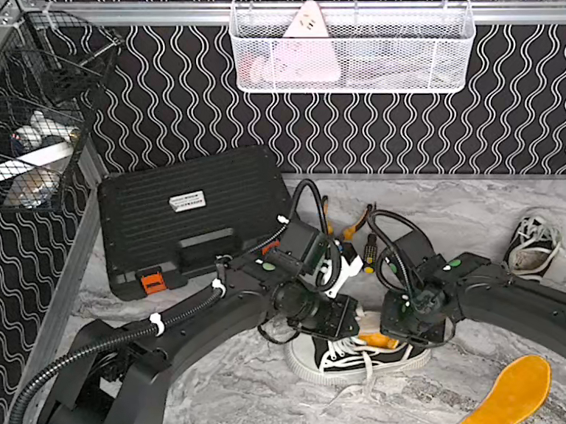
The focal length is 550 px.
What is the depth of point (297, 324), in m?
0.769
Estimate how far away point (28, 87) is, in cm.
100.9
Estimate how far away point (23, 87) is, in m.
0.999
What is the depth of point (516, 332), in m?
0.605
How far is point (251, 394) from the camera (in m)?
0.919
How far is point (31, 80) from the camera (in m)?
1.005
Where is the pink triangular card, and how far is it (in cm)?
(293, 62), 89.6 cm
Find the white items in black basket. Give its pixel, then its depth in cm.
(31, 179), 83.9 cm
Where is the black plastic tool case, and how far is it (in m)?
(160, 225), 1.057 m
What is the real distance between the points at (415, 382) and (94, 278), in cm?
64.2
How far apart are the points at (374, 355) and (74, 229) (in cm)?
73.2
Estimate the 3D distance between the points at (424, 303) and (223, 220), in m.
0.500
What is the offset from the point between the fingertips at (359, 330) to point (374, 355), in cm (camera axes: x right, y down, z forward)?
2.4, 4.2, 0.4
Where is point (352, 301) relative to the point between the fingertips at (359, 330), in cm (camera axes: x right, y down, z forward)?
-1.4, -5.7, -9.0
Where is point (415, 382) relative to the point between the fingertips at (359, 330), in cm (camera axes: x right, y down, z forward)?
9.8, 9.9, 5.9
